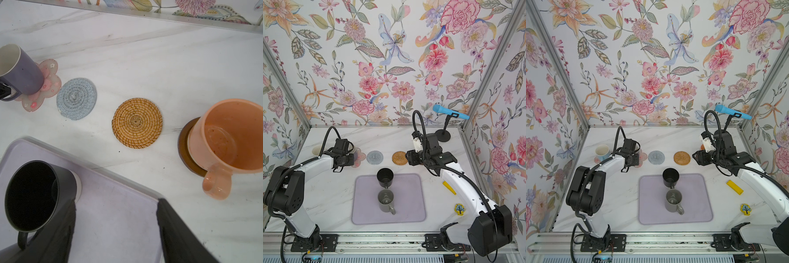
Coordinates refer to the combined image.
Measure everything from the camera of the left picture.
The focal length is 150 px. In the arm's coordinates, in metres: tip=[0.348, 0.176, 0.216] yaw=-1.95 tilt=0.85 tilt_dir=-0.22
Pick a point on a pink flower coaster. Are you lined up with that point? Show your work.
Pink flower coaster: pixel (48, 88)
Spot straight below the gripper: (135, 195)
Gap right in the picture ≈ -0.222 m
Gap up in the picture ≈ 0.244 m
Picture right, in the arm's axes = (cos(yaw), sin(yaw)) = (cos(-1.95), sin(-1.95)) = (-0.370, -0.929)
Picture up, in the arm's axes = (-sin(yaw), cos(yaw)) = (0.929, -0.370)
Move = gap right · picture right + gap up · picture up = -0.222 · (-0.370, -0.929) + 0.244 · (0.929, -0.370) = (0.309, 0.116) m
Goal = tip + move = (0.348, 0.176) + (0.309, 0.116) = (0.657, 0.292) m
Length of the move = √(0.309² + 0.116²) = 0.330 m
Lined up (within 0.02 m)? 0.330 ≥ 0.02, so no
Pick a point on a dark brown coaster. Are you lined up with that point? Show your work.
Dark brown coaster: pixel (183, 145)
Spot straight below the gripper: (135, 195)
Gap right in the picture ≈ 0.096 m
Gap up in the picture ≈ 0.083 m
Picture right, in the arm's axes = (cos(yaw), sin(yaw)) = (cos(-1.95), sin(-1.95)) = (-0.370, -0.929)
Picture up, in the arm's axes = (-sin(yaw), cos(yaw)) = (0.929, -0.370)
Move = gap right · picture right + gap up · picture up = 0.096 · (-0.370, -0.929) + 0.083 · (0.929, -0.370) = (0.042, -0.120) m
Goal = tip + move = (0.348, 0.176) + (0.042, -0.120) = (0.390, 0.056) m
Length of the move = √(0.042² + (-0.120)²) = 0.127 m
Lined up (within 0.02 m)? 0.127 ≥ 0.02, so no
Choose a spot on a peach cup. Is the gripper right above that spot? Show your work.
Peach cup: pixel (235, 138)
Spot straight below the gripper: (135, 195)
Gap right in the picture ≈ 0.177 m
Gap up in the picture ≈ 0.086 m
Picture right, in the arm's axes = (cos(yaw), sin(yaw)) = (cos(-1.95), sin(-1.95)) = (-0.370, -0.929)
Picture up, in the arm's axes = (-sin(yaw), cos(yaw)) = (0.929, -0.370)
Move = gap right · picture right + gap up · picture up = 0.177 · (-0.370, -0.929) + 0.086 · (0.929, -0.370) = (0.014, -0.196) m
Goal = tip + move = (0.348, 0.176) + (0.014, -0.196) = (0.362, -0.020) m
Length of the move = √(0.014² + (-0.196)²) = 0.196 m
Lined up (within 0.02 m)? 0.196 ≥ 0.02, so no
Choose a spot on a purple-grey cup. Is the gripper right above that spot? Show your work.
Purple-grey cup: pixel (17, 70)
Spot straight below the gripper: (135, 195)
Gap right in the picture ≈ -0.242 m
Gap up in the picture ≈ 0.234 m
Picture right, in the arm's axes = (cos(yaw), sin(yaw)) = (cos(-1.95), sin(-1.95)) = (-0.370, -0.929)
Picture up, in the arm's axes = (-sin(yaw), cos(yaw)) = (0.929, -0.370)
Move = gap right · picture right + gap up · picture up = -0.242 · (-0.370, -0.929) + 0.234 · (0.929, -0.370) = (0.307, 0.138) m
Goal = tip + move = (0.348, 0.176) + (0.307, 0.138) = (0.655, 0.314) m
Length of the move = √(0.307² + 0.138²) = 0.337 m
Lined up (within 0.02 m)? 0.337 ≥ 0.02, so no
